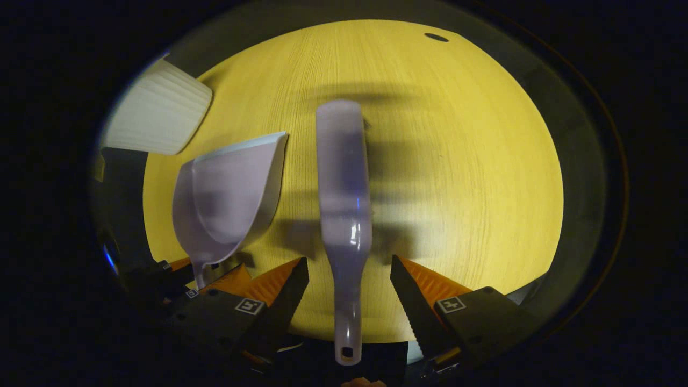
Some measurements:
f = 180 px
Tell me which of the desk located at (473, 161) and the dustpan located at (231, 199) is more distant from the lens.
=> The dustpan is farther.
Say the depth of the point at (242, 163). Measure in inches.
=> Approximately 7.2 inches.
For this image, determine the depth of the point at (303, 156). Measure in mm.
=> It's about 171 millimetres away.
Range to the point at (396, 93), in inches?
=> Approximately 6.3 inches.
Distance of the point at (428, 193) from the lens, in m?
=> 0.150 metres, roughly.
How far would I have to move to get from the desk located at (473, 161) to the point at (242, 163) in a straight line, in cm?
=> ~27.0 centimetres
